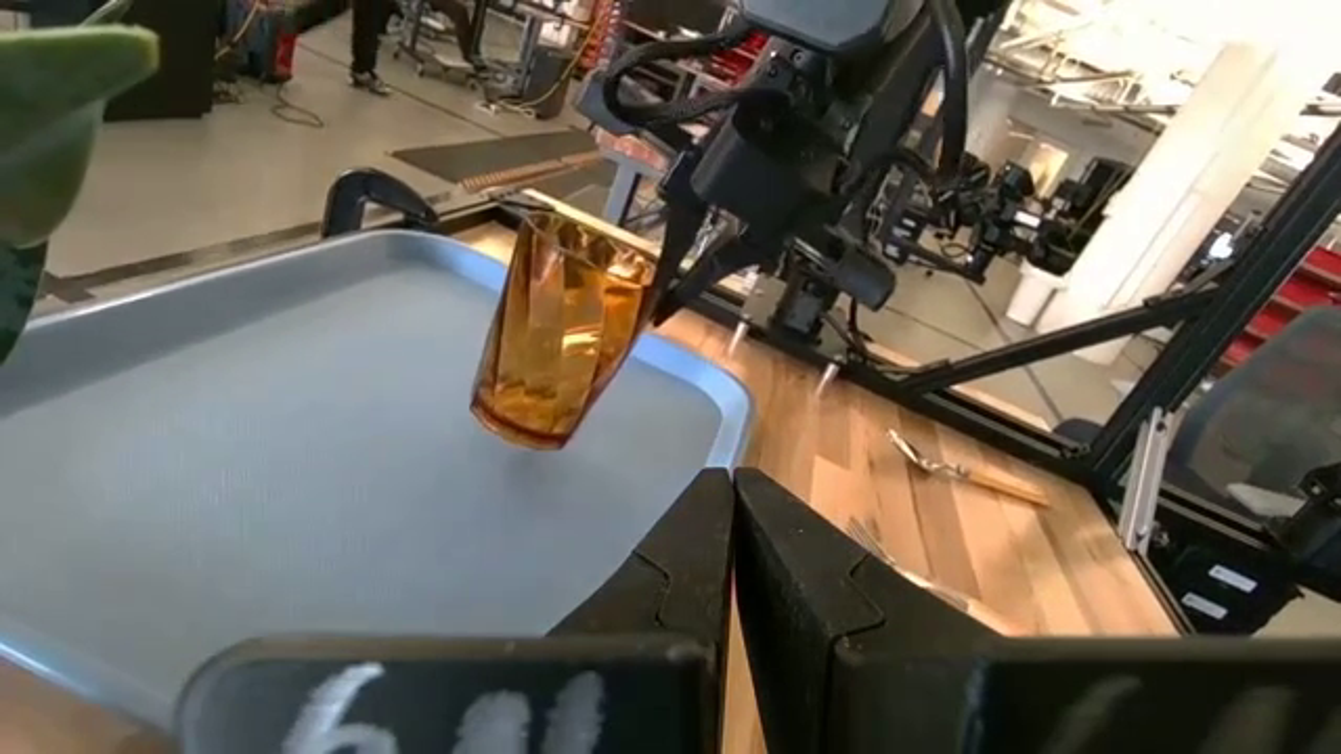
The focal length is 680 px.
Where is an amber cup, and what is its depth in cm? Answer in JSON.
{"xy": [560, 331], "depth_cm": 35.6}
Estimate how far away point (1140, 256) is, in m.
4.29
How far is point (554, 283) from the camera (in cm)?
34.5
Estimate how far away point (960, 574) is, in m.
0.49
